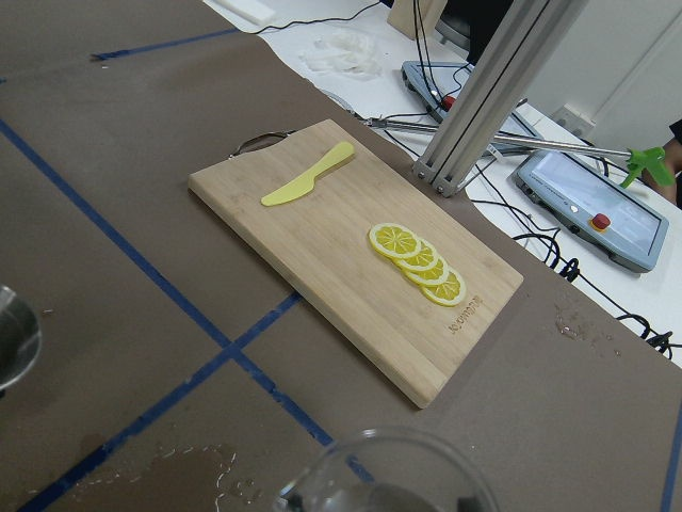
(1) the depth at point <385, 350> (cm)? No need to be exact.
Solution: It's 46 centimeters away.
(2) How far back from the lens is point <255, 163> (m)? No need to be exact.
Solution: Around 0.56 meters.
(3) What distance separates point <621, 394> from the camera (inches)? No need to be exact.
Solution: About 22 inches.
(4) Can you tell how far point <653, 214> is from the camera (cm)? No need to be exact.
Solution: Approximately 102 centimeters.
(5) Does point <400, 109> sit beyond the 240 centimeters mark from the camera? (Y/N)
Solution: N.
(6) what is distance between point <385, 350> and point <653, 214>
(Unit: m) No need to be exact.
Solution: Straight line: 0.84 meters.
